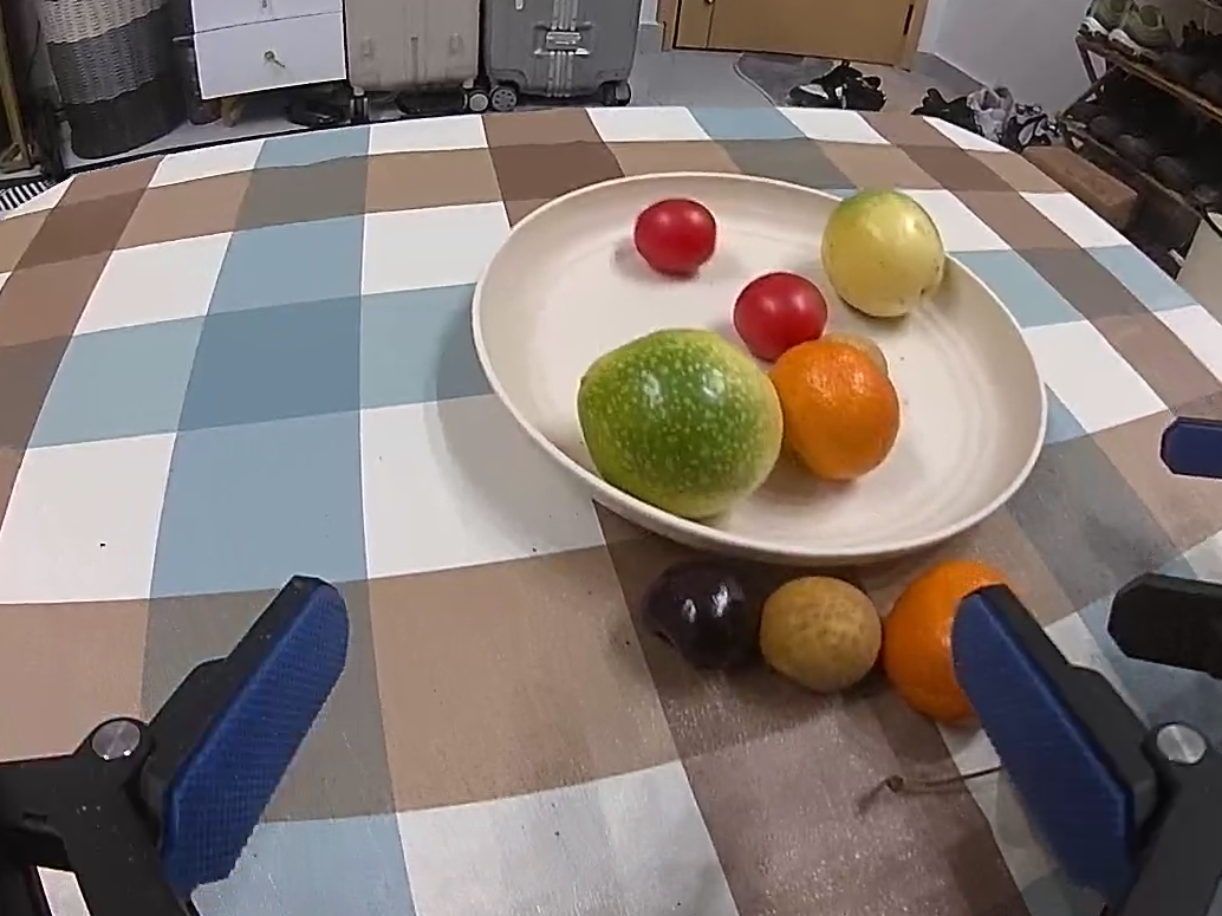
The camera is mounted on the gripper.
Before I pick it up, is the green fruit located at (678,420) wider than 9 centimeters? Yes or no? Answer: no
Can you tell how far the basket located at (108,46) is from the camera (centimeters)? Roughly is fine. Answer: The basket located at (108,46) sits about 117 centimeters away.
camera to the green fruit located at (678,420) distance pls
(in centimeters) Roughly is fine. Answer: Close to 20 centimeters.
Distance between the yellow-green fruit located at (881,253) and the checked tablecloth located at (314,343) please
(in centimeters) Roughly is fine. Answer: roughly 24 centimeters
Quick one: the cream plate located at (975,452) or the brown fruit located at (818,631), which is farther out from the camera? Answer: The cream plate.
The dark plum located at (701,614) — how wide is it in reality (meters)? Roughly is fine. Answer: Best guess: 0.03 meters.
